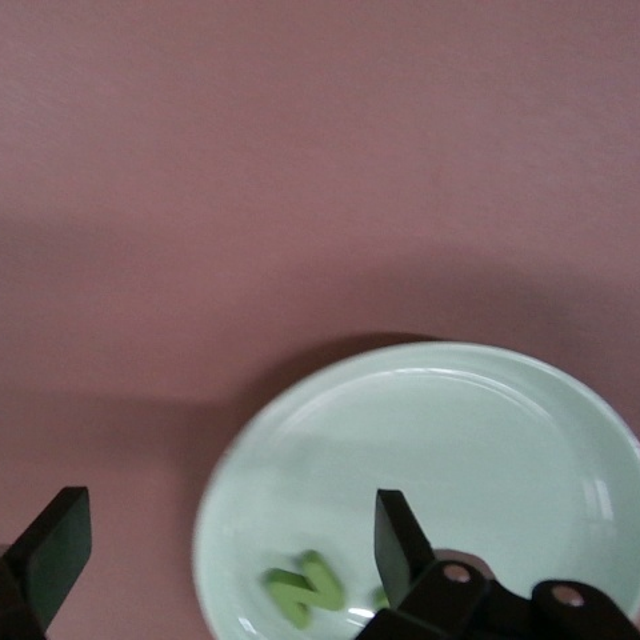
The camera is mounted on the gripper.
1. What is the lateral distance, with direction, from the gripper tips to the plate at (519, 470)?
It comes to 12.7 centimeters to the right.
2. Looking down the gripper's axis, how far ahead of the tips is the plate?
7.1 centimeters.
